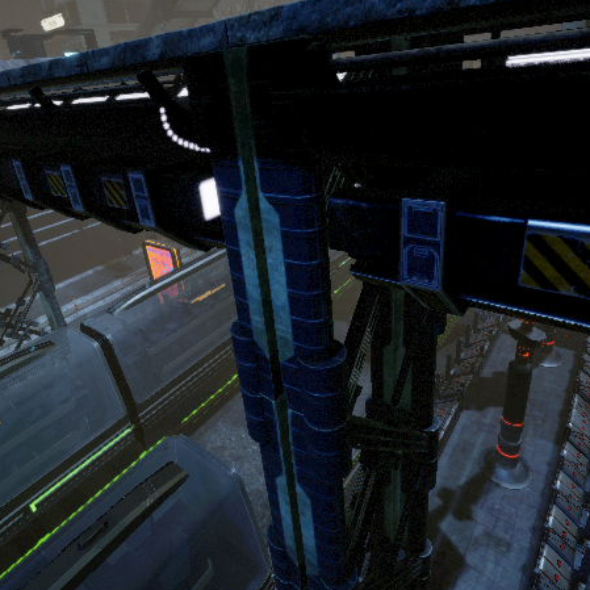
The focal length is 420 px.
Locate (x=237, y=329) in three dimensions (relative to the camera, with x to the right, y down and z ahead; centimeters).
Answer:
(-56, 30, 399)

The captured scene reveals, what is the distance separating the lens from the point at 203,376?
54.0 ft

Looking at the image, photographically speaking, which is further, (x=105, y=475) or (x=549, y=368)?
(x=549, y=368)

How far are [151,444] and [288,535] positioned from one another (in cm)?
1184

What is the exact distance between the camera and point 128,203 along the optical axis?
13.6ft

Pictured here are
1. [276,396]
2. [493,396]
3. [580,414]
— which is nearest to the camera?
[276,396]

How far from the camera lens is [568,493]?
1243 cm

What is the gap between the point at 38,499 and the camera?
12.1 metres

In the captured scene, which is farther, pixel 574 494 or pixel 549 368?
pixel 549 368

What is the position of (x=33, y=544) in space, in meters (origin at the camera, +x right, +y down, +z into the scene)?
(-7.63, 7.16, 12.65)

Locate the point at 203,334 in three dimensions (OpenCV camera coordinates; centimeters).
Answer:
(-414, 165, 1878)

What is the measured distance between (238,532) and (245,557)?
4.03 ft

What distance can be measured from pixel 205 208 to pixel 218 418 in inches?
618

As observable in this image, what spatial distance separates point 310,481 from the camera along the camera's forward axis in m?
4.30

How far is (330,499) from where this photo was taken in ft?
14.1

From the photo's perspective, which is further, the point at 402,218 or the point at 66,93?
the point at 66,93

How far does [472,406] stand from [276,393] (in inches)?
550

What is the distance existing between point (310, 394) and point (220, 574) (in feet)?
29.5

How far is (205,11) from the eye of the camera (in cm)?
3560

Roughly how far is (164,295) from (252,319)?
13515 millimetres

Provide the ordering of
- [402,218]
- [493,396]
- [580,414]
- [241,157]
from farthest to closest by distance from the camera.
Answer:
[493,396] > [580,414] > [241,157] > [402,218]

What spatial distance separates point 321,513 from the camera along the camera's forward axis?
4.46 m

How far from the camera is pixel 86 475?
522 inches
